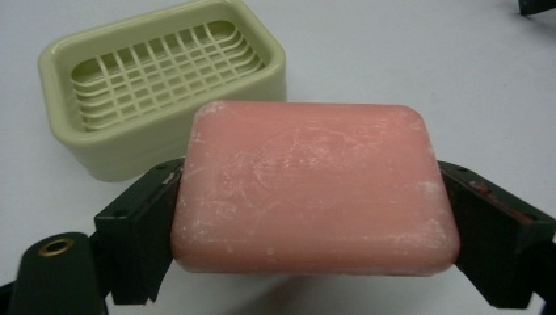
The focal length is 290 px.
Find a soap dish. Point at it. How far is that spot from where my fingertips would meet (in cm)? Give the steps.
Where the fingertips would meet: pixel (302, 176), depth ≈ 11.4 cm
Soap dish: pixel (158, 79), depth ≈ 17.2 cm
Ahead = object depth - fingertip depth = 17.2 - 11.4 = 5.8 cm
Right of the fingertips ≈ -8.2 cm
Down from the fingertips ≈ -5.5 cm
Straight-line distance = √(ahead² + right² + down²) = √(5.8² + (-8.2)² + (-5.5)²) = 11.5 cm
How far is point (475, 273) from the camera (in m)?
0.073
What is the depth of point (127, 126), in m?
0.130
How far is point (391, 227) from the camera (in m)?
0.069
